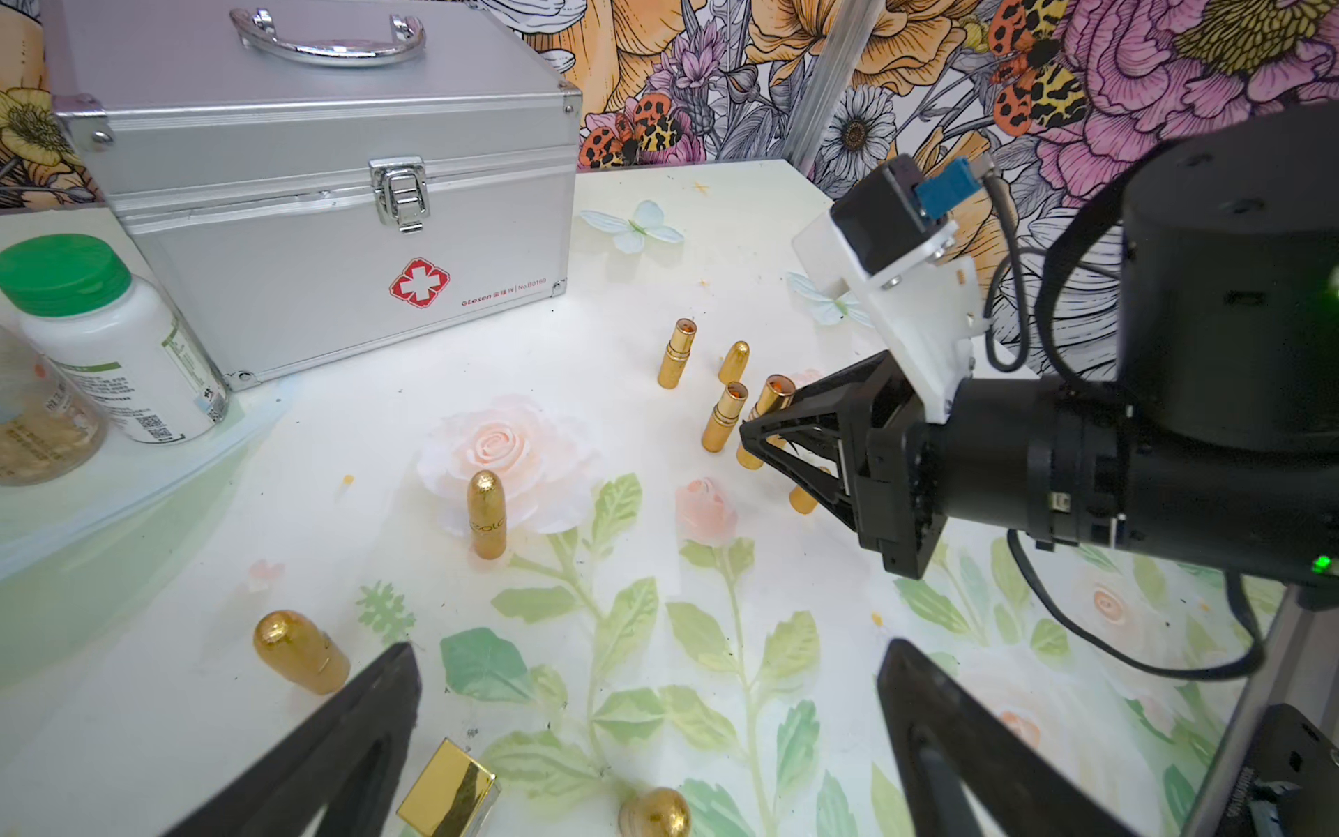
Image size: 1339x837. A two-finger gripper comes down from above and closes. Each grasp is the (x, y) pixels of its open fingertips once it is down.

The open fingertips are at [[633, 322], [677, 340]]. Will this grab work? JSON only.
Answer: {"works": false, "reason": "finger_hits_object"}

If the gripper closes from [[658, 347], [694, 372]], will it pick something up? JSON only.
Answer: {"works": true}

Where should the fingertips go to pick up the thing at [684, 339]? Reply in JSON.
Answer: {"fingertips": [[653, 348], [700, 365]]}

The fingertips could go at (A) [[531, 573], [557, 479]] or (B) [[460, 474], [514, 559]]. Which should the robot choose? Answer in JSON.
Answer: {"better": "B", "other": "misses"}

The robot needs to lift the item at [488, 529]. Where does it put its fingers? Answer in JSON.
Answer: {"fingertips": [[472, 566], [499, 470]]}

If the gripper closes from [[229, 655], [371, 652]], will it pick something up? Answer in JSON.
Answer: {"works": true}

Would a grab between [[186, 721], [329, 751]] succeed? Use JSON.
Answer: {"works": false, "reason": "misses"}

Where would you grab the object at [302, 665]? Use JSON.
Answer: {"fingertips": [[255, 700], [344, 611]]}

